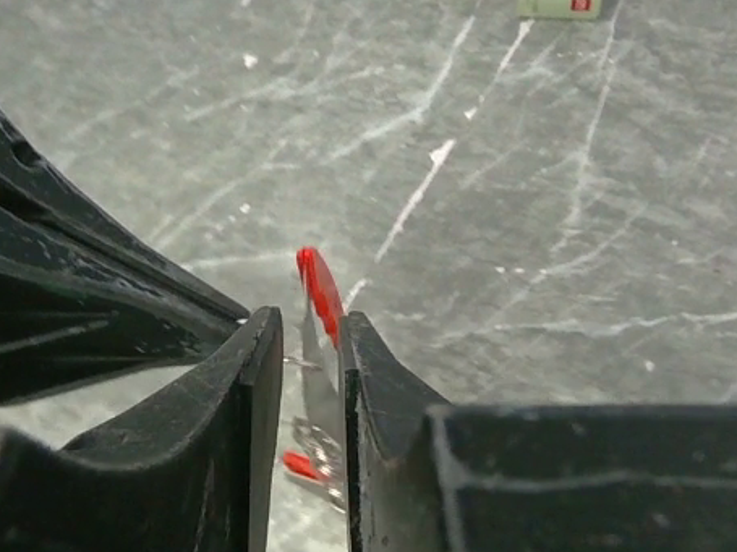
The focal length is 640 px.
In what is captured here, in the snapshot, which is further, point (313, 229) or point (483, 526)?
point (313, 229)

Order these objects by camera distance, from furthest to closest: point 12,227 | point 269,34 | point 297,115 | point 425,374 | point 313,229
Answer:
1. point 269,34
2. point 297,115
3. point 313,229
4. point 425,374
5. point 12,227

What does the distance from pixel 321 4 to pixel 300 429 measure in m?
0.336

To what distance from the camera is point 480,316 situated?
36.9 centimetres

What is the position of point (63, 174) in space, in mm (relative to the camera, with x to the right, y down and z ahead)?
(-234, -78, 472)

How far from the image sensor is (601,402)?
1.112 feet

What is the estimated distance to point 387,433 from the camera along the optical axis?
0.251 feet

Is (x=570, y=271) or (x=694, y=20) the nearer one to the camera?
(x=570, y=271)

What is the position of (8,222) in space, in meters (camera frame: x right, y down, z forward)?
(-0.088, -0.013, 0.149)

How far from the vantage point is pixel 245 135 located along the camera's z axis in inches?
17.96

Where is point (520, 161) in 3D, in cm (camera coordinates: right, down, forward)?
(9.6, -7.3, 40.7)

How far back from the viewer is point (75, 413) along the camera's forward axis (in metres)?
0.387

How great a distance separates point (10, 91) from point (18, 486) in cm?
59.4

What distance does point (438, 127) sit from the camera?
1.409 feet

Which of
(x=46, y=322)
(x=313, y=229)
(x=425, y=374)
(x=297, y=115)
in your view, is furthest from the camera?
(x=297, y=115)

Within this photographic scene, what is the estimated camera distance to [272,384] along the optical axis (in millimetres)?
127

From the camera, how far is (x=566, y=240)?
0.380m

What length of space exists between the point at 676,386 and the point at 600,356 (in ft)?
0.127

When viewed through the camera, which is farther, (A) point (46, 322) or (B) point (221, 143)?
(B) point (221, 143)

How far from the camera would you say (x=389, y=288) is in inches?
15.18

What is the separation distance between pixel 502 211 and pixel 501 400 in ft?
0.384

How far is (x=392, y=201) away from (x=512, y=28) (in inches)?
6.42
